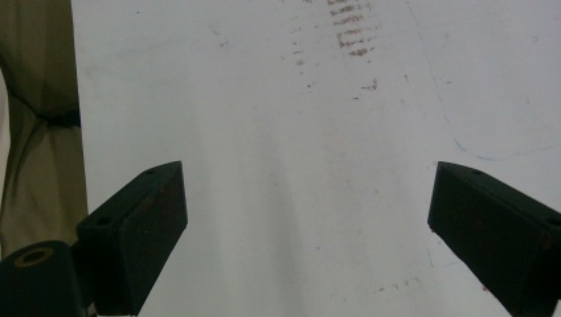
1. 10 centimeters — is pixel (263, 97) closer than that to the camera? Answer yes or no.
No.
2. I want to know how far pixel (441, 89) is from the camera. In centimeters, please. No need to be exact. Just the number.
25
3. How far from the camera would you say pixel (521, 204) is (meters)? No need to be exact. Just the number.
0.07
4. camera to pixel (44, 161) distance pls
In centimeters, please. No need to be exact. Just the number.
30
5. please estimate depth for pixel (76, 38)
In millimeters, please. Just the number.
239
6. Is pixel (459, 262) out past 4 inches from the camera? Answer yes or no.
Yes.
